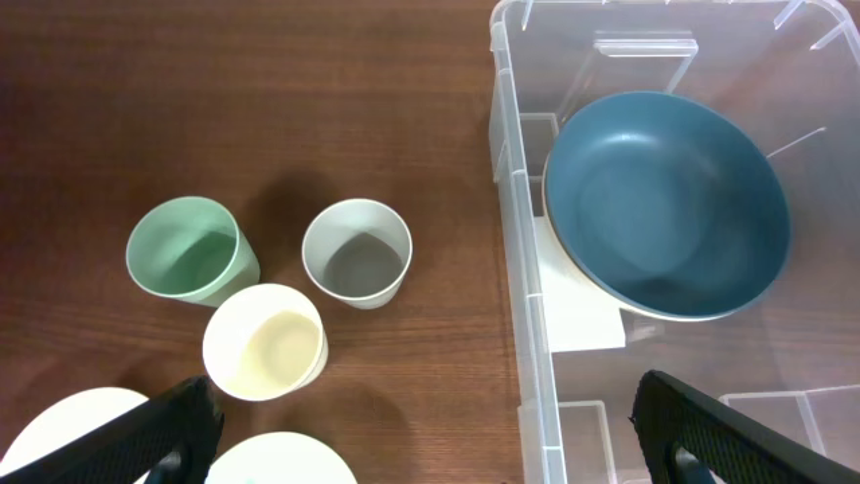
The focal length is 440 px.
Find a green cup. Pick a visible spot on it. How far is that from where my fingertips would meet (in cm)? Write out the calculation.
Where the fingertips would meet: at (427, 397), depth ≈ 9.5 cm
Green cup: at (192, 264), depth ≈ 36.8 cm
Forward = object depth - fingertip depth = 36.8 - 9.5 = 27.3 cm
Right of the fingertips ≈ -20.2 cm
Down from the fingertips ≈ -1.6 cm
Distance = √(forward² + right² + down²) = √(27.3² + (-20.2)² + (-1.6)²) = 34.0 cm
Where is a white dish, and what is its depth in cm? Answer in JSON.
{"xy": [278, 457], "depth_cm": 31.8}
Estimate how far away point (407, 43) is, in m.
0.487
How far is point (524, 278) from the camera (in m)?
0.264
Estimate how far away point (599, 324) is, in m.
0.379
